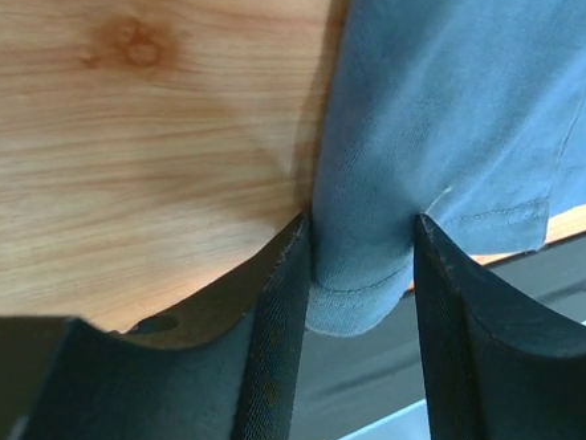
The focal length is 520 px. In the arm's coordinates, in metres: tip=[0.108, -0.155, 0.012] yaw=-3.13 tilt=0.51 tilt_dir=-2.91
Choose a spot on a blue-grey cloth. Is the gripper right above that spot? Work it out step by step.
Blue-grey cloth: at (562, 33)
Going straight down, the gripper lands at: (360, 224)
Error right in the picture ≈ 0.060 m
Error up in the picture ≈ 0.046 m
Picture right, in the arm's axes = (cos(yaw), sin(yaw)) = (cos(-3.13), sin(-3.13)) = (-1.000, -0.012)
Picture up, in the arm's axes = (-sin(yaw), cos(yaw)) = (0.012, -1.000)
Move = error right × picture right + error up × picture up = 0.060 × (-1.000, -0.012) + 0.046 × (0.012, -1.000) = (-0.059, -0.047) m
Goal = tip + move = (0.108, -0.155) + (-0.059, -0.047) = (0.049, -0.202) m
Length of the move = √((-0.059)² + (-0.047)²) = 0.075 m
Lined up (within 0.02 m)? 0.075 ≥ 0.02, so no
